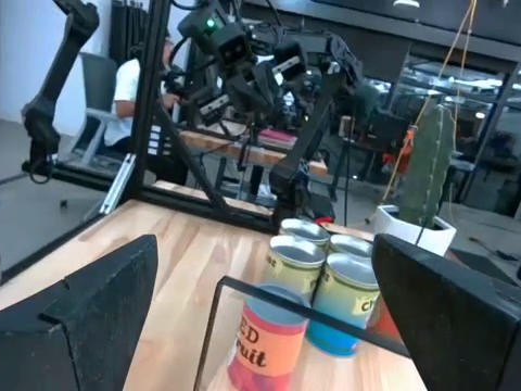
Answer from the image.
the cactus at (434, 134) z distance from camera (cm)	60
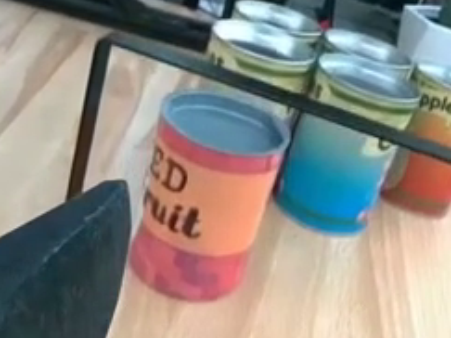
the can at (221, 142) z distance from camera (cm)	26
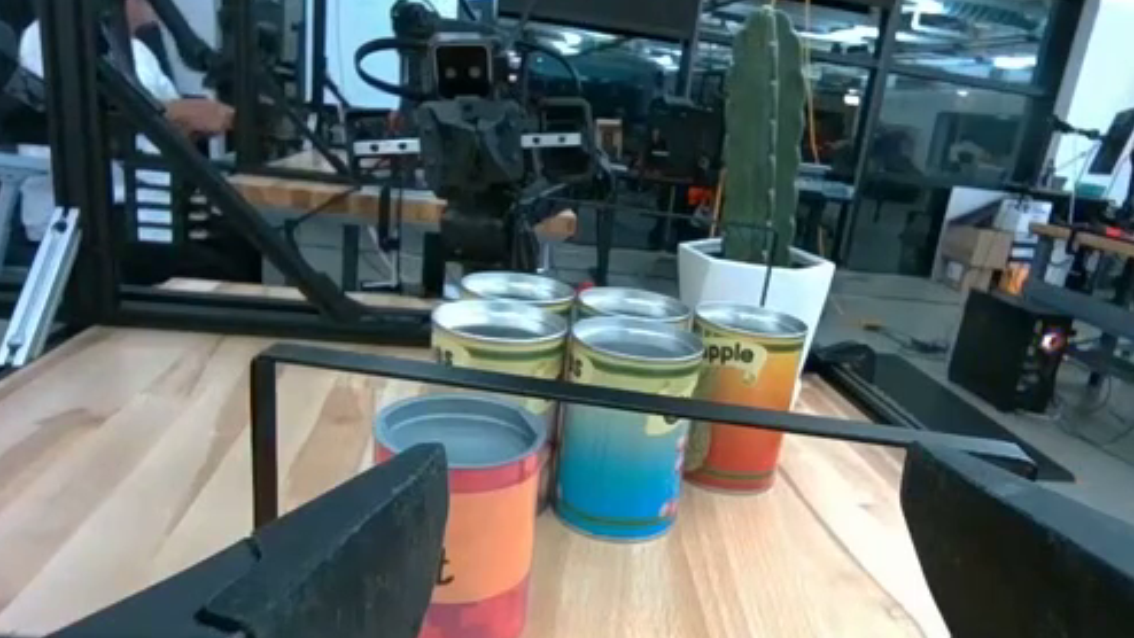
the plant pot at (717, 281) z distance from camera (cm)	64
